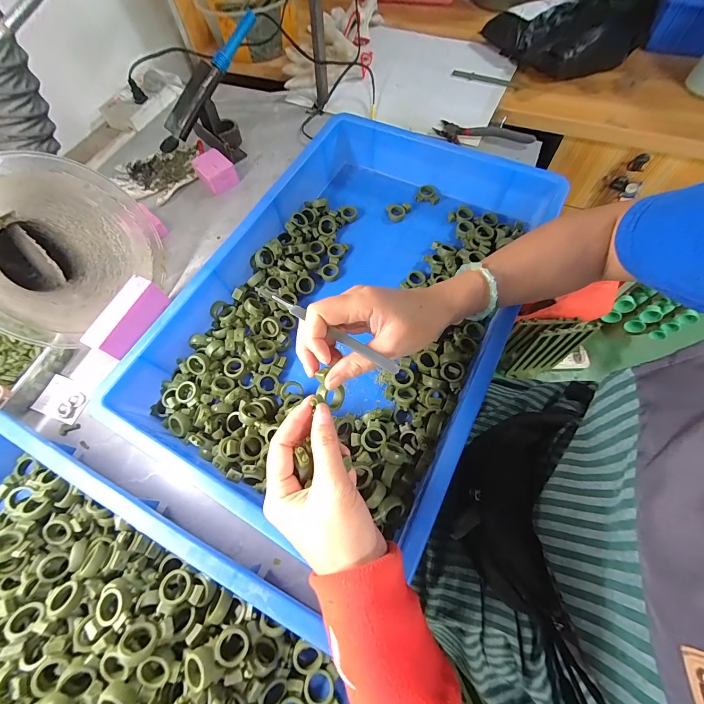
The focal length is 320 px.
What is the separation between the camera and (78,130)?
73.5cm

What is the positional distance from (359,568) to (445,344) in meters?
0.27

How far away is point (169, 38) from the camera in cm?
81.1

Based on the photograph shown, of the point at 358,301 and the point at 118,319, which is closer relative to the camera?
the point at 358,301

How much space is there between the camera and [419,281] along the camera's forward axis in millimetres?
469

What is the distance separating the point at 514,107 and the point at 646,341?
0.99 metres

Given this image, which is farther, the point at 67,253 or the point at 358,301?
the point at 67,253

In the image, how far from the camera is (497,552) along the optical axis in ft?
1.17

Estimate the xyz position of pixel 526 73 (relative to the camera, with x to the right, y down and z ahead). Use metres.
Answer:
(0.363, -0.581, 0.674)

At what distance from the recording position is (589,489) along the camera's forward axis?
1.018 ft

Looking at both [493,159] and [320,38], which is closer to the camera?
[493,159]

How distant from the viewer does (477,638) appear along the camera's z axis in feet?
1.30

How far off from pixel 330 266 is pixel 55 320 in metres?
0.37

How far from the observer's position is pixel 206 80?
1.909ft

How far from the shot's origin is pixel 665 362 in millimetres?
241

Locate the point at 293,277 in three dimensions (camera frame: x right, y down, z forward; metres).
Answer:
(-0.082, -0.104, 0.452)

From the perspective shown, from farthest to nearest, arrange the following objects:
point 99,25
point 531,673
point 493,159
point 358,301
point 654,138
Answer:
point 99,25 > point 654,138 > point 493,159 > point 531,673 > point 358,301

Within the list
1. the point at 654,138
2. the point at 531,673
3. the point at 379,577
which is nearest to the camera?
the point at 379,577

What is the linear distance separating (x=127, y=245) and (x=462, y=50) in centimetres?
83.3

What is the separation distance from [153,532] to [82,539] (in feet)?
0.37

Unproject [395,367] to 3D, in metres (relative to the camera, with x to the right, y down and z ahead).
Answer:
(0.035, 0.012, 0.256)

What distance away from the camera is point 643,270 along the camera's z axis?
0.29 metres

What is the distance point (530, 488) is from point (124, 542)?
0.44 m
